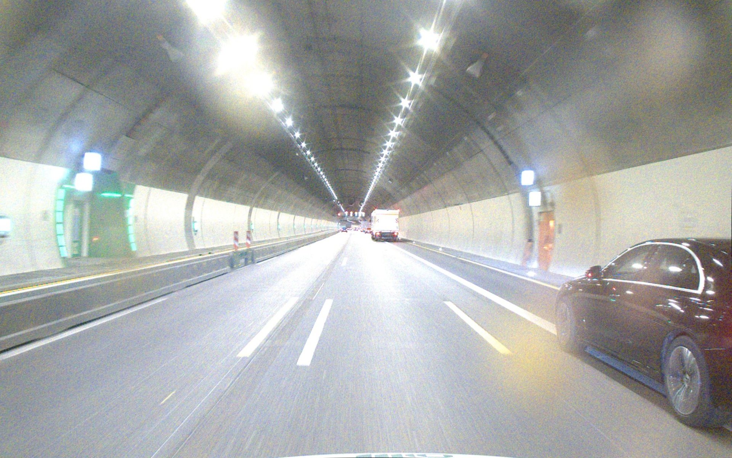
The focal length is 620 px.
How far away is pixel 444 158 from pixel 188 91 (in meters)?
17.7

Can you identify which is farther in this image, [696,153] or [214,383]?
[696,153]

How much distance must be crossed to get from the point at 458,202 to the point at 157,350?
118 feet

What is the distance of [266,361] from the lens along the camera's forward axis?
277 inches

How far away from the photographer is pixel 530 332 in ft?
30.9

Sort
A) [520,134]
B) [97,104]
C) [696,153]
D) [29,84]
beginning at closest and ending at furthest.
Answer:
1. [696,153]
2. [29,84]
3. [97,104]
4. [520,134]

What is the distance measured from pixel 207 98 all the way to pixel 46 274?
419 inches

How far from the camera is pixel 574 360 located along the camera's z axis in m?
7.40

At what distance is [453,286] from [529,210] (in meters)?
9.97

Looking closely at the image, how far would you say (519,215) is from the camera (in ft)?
90.0

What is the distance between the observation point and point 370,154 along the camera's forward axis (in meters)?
56.0

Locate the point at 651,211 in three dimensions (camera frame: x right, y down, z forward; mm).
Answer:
(6852, -326, 15092)

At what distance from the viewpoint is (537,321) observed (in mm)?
10530

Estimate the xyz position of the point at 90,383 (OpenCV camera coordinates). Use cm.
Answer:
(-275, 147, 602)

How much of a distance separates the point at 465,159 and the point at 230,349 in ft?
86.5

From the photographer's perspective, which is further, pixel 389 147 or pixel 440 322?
pixel 389 147

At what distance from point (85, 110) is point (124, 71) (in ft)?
5.45

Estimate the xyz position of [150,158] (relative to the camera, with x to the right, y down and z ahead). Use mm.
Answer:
(-9372, -2683, 26059)

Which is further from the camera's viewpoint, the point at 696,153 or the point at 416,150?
the point at 416,150

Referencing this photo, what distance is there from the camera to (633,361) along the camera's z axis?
6.15 metres

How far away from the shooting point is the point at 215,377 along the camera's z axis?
6268 millimetres

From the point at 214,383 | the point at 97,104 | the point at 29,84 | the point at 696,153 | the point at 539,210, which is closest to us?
the point at 214,383

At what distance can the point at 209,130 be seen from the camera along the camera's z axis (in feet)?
97.8
